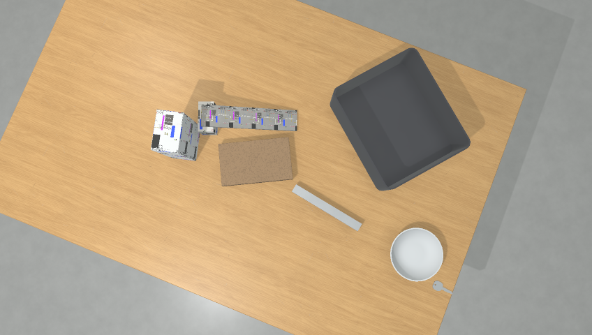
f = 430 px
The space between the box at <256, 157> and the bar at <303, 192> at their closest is 1.7 cm.
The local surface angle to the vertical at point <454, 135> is 0 degrees.
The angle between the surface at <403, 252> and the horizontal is 1 degree.
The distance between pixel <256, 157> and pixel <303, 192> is 15.7 cm.
